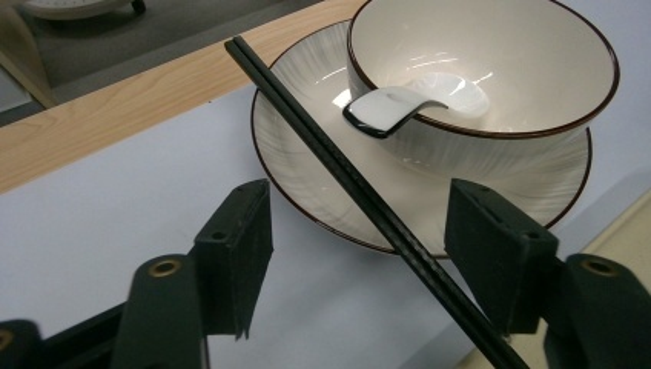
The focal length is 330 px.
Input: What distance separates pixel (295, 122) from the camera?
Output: 17cm.
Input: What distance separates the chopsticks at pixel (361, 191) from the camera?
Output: 15cm.
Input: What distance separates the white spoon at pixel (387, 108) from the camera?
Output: 10cm.
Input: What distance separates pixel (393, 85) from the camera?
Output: 18cm.
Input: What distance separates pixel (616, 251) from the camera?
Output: 16cm.
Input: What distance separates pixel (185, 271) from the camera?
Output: 7cm.
